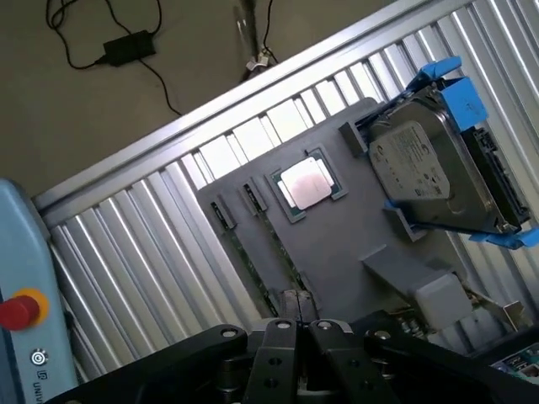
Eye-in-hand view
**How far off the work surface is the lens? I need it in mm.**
344 mm

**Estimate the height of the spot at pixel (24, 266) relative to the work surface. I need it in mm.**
43 mm

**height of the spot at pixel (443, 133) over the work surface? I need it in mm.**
148 mm

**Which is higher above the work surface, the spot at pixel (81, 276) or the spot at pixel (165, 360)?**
the spot at pixel (165, 360)

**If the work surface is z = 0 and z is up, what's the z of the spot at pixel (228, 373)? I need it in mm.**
247 mm

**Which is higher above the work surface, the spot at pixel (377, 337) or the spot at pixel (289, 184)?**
the spot at pixel (377, 337)

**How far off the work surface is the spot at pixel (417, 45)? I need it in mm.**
0 mm

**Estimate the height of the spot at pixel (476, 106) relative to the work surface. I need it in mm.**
161 mm

